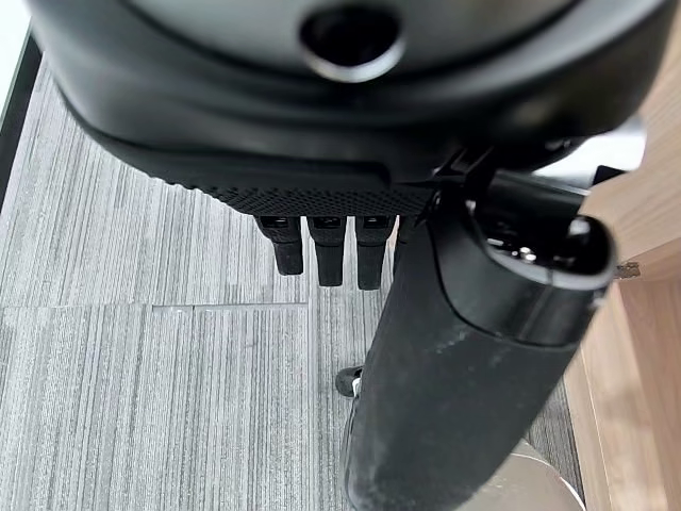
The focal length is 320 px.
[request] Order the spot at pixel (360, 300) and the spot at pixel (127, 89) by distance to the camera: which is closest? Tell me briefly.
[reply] The spot at pixel (127, 89), I think.
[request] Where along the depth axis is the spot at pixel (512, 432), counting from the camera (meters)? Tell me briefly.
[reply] 0.067 m from the camera.
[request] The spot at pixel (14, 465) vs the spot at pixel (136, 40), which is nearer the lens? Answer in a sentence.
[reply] The closer one is the spot at pixel (136, 40).
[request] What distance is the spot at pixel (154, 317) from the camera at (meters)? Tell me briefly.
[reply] 0.633 m from the camera.
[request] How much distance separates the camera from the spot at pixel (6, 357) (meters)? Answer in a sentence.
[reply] It's roughly 0.595 m from the lens.
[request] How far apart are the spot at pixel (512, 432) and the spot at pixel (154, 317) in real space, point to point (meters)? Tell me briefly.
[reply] Roughly 0.712 m in a straight line.
